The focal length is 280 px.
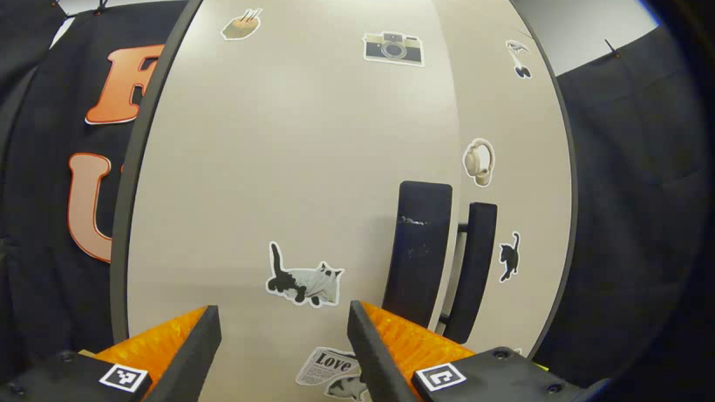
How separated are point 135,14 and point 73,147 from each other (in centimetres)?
53.4

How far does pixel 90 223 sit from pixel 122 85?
43.3 centimetres

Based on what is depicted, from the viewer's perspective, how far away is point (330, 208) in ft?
0.634

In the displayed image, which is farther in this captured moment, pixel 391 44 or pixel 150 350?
pixel 391 44

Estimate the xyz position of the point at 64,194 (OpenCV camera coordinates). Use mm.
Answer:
(-732, -3, 415)

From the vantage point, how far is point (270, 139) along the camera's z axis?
18.8cm

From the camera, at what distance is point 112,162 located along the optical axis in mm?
470

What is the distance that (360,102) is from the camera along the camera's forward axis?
20.7 cm

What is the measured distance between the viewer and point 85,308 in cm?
45.1

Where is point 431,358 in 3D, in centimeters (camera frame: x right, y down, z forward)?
(3.6, 7.4, 9.7)

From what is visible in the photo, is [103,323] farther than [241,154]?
Yes

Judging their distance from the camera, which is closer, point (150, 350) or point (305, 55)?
point (150, 350)

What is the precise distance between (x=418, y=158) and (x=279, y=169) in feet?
0.351

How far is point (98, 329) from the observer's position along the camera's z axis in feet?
1.528

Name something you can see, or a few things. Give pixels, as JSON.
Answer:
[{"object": "cat sticker", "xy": [303, 280]}]

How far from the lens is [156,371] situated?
0.064m

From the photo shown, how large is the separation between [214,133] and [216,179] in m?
0.040

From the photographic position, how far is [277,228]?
18.3 centimetres
